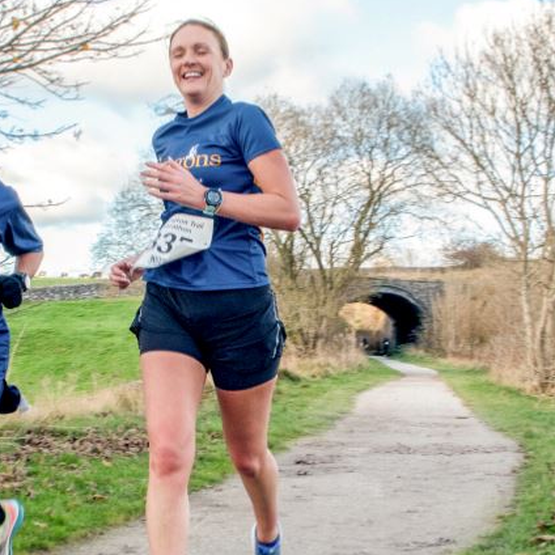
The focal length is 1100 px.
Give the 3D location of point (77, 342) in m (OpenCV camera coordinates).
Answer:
(-7.33, 2.38, 39.80)

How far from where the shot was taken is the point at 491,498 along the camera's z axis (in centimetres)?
938

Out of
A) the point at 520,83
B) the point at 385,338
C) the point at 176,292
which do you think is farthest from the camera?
the point at 385,338

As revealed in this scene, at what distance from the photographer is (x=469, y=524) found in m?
8.13

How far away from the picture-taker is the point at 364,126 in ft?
116

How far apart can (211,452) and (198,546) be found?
4569mm

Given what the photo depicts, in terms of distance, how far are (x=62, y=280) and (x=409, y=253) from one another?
20.5 metres

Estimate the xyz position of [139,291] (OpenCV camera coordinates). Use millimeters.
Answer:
(-5120, 513, 40446)

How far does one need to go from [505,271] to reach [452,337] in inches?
929

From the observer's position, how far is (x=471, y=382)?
108 ft

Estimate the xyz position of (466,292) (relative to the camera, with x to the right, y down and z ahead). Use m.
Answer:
(8.68, 0.75, 51.99)

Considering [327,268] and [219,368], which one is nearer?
[219,368]

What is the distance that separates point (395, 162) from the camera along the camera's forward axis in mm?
35936

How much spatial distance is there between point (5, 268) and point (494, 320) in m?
38.1

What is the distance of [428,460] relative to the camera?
485 inches

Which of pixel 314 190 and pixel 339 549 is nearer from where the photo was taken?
pixel 339 549

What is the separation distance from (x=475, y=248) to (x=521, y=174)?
759 cm

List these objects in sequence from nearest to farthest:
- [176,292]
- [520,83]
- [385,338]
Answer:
[176,292] → [520,83] → [385,338]

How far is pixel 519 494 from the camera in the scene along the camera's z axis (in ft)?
31.3

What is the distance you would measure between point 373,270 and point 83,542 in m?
32.5

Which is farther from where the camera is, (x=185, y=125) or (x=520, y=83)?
(x=520, y=83)

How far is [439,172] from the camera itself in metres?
28.0

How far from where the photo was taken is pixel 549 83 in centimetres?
2616
